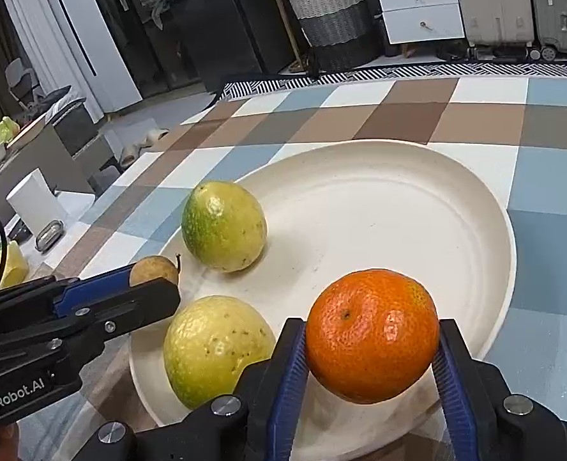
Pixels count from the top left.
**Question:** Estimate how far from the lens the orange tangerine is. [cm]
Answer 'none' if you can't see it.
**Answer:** Approximately 10.2 cm.

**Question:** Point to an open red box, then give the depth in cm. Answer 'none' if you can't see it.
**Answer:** none

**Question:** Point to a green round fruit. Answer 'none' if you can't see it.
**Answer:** (223, 225)

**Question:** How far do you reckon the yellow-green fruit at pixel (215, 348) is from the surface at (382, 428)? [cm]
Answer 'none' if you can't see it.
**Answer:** Approximately 6.7 cm.

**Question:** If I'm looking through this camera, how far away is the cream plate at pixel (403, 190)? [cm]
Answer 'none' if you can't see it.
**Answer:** Approximately 22.0 cm.

